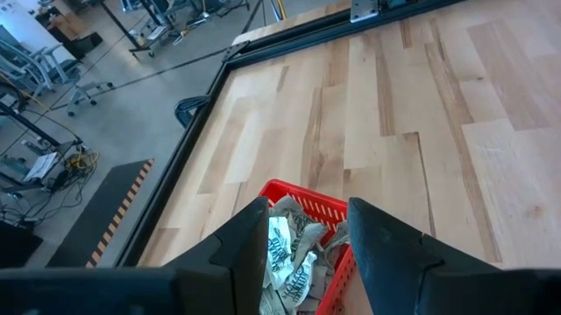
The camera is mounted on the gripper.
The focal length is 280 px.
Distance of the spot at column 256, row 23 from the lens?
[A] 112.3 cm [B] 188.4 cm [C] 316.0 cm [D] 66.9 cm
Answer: C
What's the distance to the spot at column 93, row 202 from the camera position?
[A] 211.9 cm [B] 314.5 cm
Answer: A
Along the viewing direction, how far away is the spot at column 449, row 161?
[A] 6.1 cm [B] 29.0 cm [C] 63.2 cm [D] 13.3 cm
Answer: B
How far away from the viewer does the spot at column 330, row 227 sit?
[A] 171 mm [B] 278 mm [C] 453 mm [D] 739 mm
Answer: B
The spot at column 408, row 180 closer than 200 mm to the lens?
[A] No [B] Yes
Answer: A
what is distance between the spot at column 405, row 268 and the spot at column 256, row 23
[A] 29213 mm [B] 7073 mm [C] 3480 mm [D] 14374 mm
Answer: C
